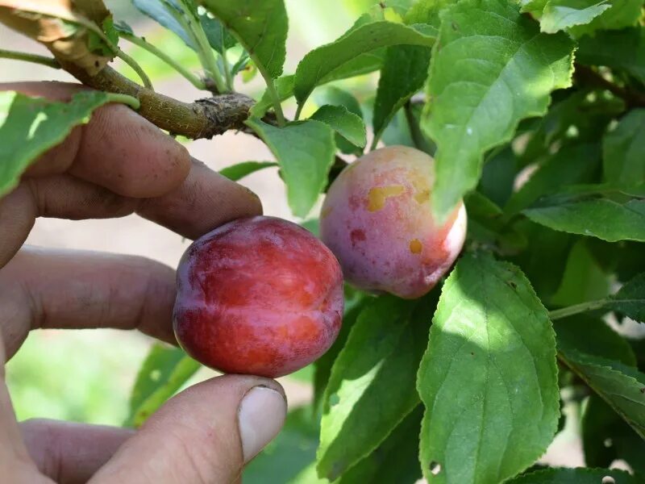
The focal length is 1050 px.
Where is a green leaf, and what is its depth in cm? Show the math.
Location: (351, 52)
Edges: (296, 77), (410, 27)
Size in pixels = sqrt((410 - 296)**2 + (77 - 27)**2) = 124 px
Physical size ~ 3.0 cm
Depth = focal length * physical size / size in pixels = 1050 * 3.0 / 124 = 25.4 cm
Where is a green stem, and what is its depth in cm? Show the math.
Location: (164, 59)
Edges: (122, 32), (205, 87)
Size in pixels = sqrt((205 - 122)**2 + (87 - 32)**2) = 100 px
Physical size ~ 2.7 cm
Depth = focal length * physical size / size in pixels = 1050 * 2.7 / 100 = 28.4 cm
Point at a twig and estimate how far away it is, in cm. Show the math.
Location: (172, 108)
Edges: (63, 68), (243, 126)
Size in pixels = sqrt((243 - 63)**2 + (126 - 68)**2) = 189 px
Physical size ~ 4.7 cm
Depth = focal length * physical size / size in pixels = 1050 * 4.7 / 189 = 26.1 cm
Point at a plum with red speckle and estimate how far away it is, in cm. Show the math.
Location: (257, 298)
Edges: (175, 310), (341, 285)
Size in pixels = sqrt((341 - 175)**2 + (310 - 285)**2) = 168 px
Physical size ~ 4.3 cm
Depth = focal length * physical size / size in pixels = 1050 * 4.3 / 168 = 26.9 cm
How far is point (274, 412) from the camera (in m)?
0.276
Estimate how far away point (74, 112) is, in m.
0.225
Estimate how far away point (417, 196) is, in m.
0.278
